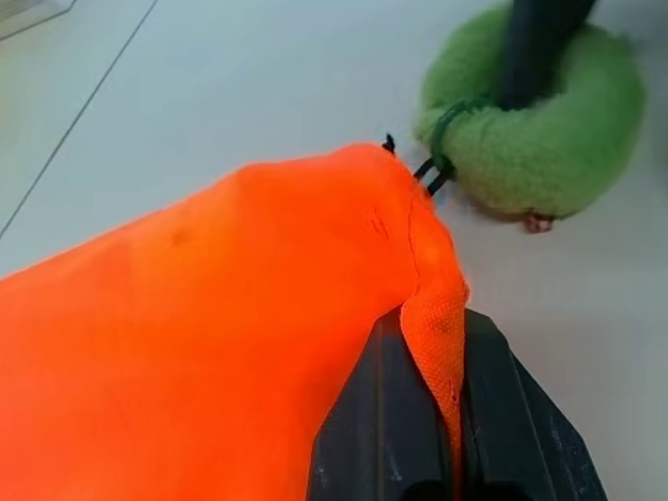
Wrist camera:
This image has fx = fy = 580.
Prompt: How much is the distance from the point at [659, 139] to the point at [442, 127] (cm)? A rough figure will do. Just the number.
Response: 6

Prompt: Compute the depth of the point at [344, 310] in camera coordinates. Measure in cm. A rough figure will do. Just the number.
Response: 11

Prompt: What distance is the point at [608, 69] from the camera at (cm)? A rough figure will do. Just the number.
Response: 14

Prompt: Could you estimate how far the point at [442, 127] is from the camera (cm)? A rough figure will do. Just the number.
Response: 15

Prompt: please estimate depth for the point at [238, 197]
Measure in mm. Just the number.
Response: 145

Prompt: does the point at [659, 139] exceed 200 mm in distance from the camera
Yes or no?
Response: no

